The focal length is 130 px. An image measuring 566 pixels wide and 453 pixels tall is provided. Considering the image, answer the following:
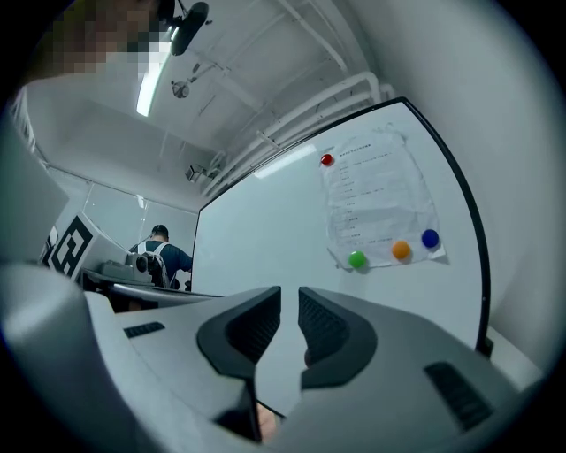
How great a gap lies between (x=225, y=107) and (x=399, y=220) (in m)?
2.67

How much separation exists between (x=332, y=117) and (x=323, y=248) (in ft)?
5.24

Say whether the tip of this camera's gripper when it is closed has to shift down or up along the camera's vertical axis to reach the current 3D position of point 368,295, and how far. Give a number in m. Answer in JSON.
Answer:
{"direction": "down", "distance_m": 0.073}

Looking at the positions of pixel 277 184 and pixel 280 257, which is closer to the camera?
pixel 280 257

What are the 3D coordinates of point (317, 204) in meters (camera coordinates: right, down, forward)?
(0.073, -0.045, 0.304)

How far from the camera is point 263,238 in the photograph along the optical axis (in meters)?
0.39

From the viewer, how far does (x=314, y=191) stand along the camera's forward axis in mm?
317

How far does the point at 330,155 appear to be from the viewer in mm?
305

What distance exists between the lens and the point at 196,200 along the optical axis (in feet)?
8.27

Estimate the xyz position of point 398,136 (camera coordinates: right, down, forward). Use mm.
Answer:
(247, -192, 209)

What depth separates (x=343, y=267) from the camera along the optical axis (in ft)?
0.77

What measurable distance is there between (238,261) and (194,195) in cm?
281.8

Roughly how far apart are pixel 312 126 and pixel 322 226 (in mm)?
1536

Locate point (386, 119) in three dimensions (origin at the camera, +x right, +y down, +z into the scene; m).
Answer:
(0.246, -0.254, 0.228)

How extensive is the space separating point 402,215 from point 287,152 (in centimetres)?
37.3

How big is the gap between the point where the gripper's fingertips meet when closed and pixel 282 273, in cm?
22.1

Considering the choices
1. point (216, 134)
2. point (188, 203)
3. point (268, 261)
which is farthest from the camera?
point (188, 203)

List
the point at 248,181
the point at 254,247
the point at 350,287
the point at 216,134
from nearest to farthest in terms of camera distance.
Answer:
1. the point at 350,287
2. the point at 254,247
3. the point at 248,181
4. the point at 216,134

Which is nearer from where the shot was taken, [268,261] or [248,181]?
[268,261]

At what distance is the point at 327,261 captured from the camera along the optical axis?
0.26m

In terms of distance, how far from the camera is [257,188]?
1.522 feet

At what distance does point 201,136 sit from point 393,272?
3223 mm

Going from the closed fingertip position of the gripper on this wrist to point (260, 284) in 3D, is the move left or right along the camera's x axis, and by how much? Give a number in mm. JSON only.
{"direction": "left", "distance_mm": 64}

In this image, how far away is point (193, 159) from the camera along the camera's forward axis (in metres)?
2.47

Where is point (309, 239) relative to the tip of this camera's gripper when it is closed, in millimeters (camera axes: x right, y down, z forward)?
(61, -19, 188)

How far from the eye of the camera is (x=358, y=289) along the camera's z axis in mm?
209

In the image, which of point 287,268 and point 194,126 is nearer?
point 287,268
